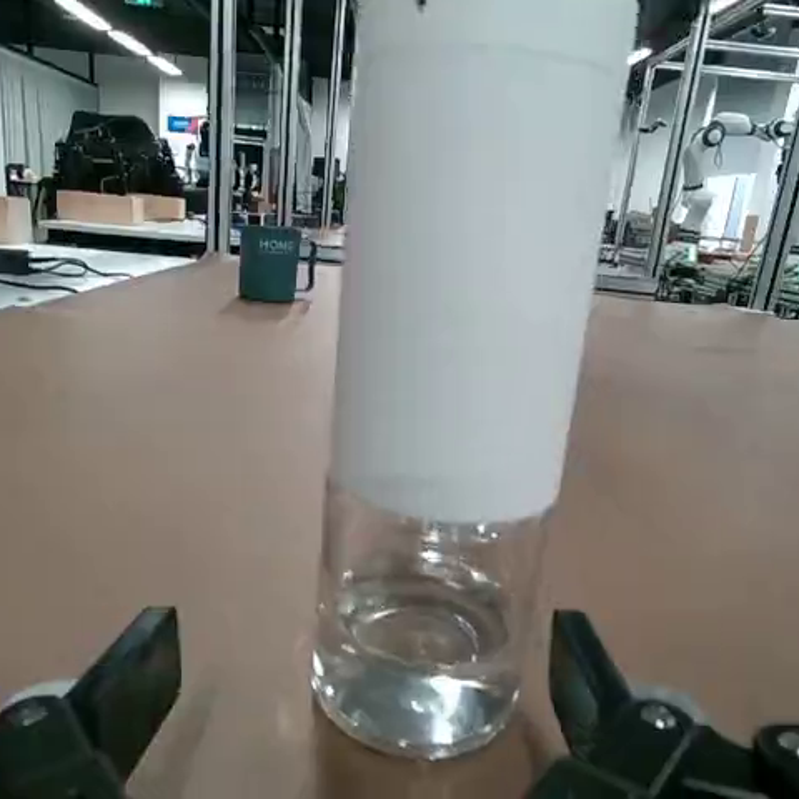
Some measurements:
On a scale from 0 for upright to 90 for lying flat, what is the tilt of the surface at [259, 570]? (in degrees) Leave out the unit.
90
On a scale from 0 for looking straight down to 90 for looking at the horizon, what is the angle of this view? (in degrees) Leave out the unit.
74
